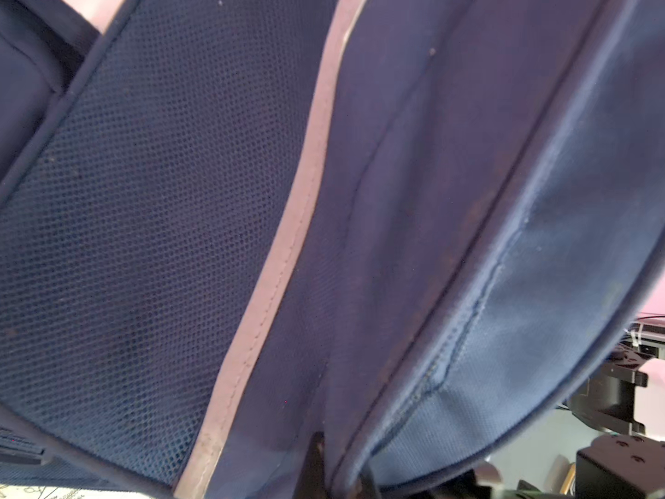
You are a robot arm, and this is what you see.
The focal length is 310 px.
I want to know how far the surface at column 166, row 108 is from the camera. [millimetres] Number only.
114
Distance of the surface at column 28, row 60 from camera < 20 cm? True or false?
True
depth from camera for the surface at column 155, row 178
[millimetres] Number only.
111
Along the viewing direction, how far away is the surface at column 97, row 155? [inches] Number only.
4.4
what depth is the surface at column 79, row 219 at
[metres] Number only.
0.109
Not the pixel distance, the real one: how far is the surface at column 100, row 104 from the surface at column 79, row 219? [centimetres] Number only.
3.9
